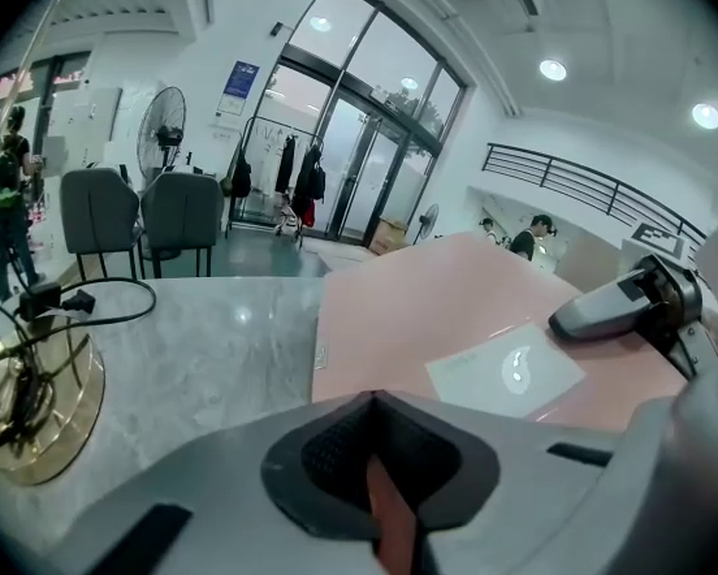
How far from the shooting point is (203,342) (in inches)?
6.52

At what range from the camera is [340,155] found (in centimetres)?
288.4

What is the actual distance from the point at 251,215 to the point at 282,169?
92.2 cm

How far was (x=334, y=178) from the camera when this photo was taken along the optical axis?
3060mm

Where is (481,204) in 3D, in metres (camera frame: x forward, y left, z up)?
(4.924, -3.547, 2.448)

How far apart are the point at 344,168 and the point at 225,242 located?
7.170 ft

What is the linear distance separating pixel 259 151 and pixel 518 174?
5.100m

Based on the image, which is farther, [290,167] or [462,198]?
[462,198]

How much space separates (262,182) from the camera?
2.265m

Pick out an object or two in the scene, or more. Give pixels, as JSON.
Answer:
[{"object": "cover", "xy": [393, 523]}]

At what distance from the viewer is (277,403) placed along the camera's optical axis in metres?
0.144

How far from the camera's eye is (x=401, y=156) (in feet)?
11.029

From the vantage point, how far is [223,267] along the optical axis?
1.647 metres

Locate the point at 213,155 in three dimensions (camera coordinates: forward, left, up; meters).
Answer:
(1.813, 1.735, 1.582)

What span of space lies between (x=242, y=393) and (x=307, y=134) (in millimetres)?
3073

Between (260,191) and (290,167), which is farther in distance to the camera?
(260,191)

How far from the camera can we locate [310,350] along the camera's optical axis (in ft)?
0.695

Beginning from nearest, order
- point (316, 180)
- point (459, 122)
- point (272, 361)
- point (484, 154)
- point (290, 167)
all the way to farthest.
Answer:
point (272, 361)
point (290, 167)
point (316, 180)
point (459, 122)
point (484, 154)
